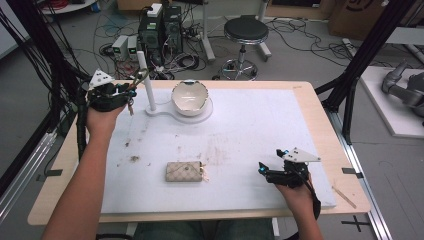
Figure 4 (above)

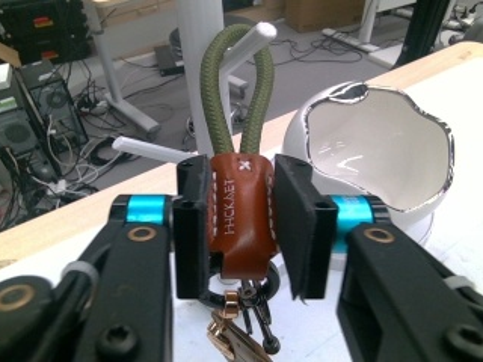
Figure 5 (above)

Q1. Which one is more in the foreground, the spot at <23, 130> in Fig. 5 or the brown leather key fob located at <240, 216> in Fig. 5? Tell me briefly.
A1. The brown leather key fob located at <240, 216> in Fig. 5 is closer.

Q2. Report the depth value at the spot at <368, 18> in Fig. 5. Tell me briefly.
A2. Roughly 2160 millimetres.

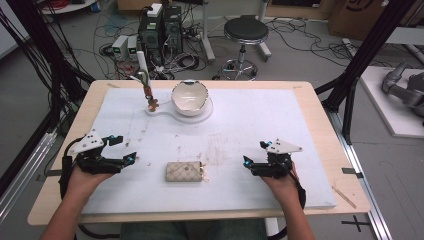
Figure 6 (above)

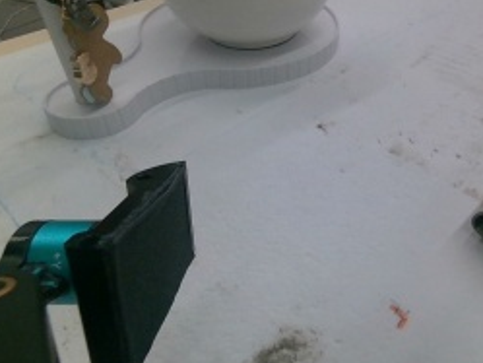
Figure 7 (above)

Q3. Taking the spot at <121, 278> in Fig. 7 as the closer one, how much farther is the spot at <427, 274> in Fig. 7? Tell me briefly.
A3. About 112 millimetres.

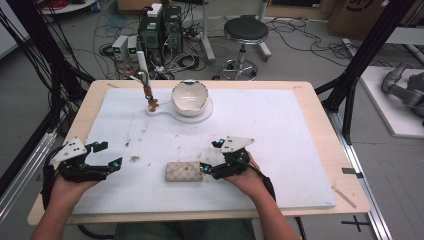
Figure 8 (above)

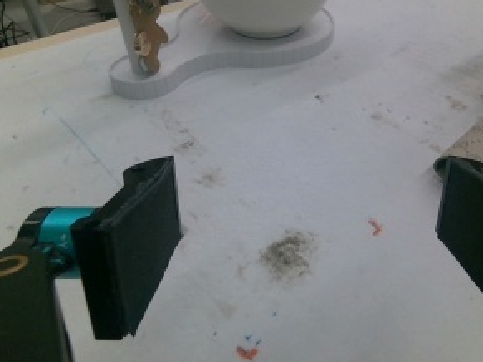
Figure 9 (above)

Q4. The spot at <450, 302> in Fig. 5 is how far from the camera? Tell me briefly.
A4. The depth is 57 millimetres.

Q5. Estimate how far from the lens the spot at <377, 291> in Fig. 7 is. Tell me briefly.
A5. 183 millimetres or so.

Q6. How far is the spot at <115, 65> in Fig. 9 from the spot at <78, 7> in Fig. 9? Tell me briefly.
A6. 2238 millimetres or so.

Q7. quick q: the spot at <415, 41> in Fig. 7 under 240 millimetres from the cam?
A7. no

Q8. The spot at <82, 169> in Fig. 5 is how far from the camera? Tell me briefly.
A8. About 1380 millimetres from the camera.

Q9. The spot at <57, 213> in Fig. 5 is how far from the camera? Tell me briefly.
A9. I'd say 362 millimetres.

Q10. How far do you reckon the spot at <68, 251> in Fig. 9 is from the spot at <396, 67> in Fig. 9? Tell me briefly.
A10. Roughly 342 millimetres.

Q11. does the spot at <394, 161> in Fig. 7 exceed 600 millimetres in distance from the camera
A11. no

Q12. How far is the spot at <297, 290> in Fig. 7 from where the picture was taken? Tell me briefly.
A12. Depth: 189 millimetres.

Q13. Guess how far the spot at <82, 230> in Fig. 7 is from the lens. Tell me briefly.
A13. 84 millimetres.

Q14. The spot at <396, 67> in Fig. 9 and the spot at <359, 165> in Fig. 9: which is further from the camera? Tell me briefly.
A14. The spot at <396, 67> in Fig. 9 is farther.

